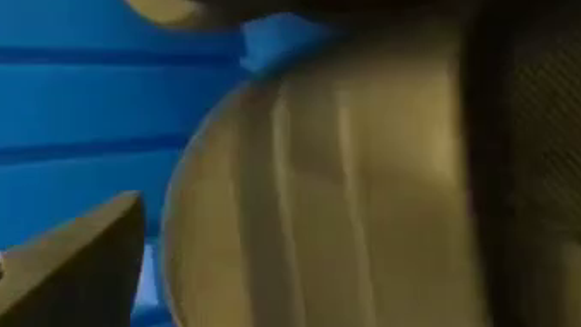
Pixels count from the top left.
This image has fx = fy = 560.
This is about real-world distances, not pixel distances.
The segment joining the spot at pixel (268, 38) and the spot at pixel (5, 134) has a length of 10.2 centimetres.
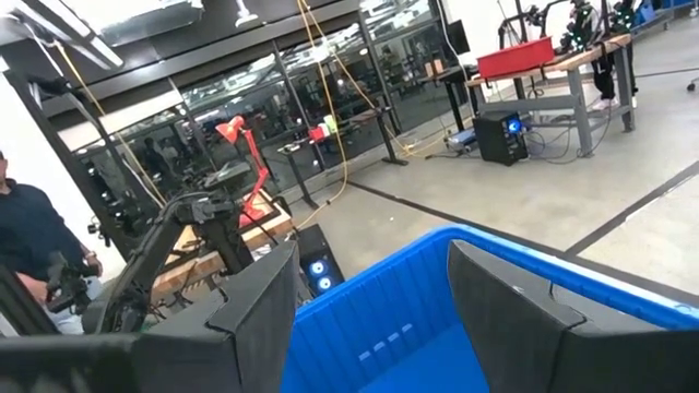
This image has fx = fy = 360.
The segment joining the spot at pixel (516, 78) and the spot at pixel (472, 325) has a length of 375.5 centimetres.
